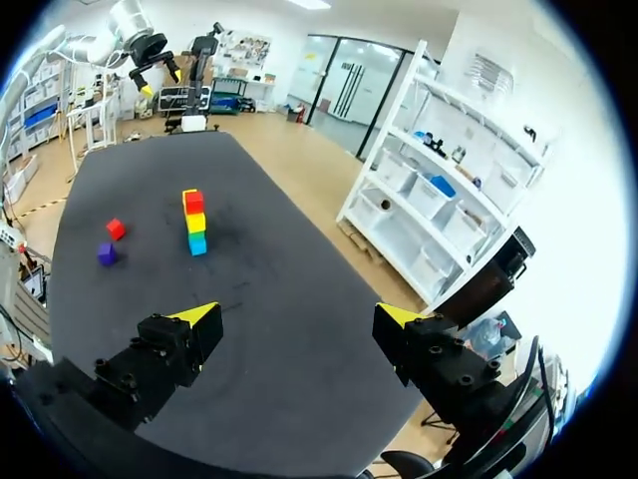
the spot at pixel (254, 157) depth from viewpoint ... 230 centimeters
the spot at pixel (310, 129) depth from viewpoint ... 388 centimeters
the spot at pixel (237, 392) depth from viewpoint ... 23 centimeters
the spot at pixel (441, 292) depth from viewpoint ... 140 centimeters
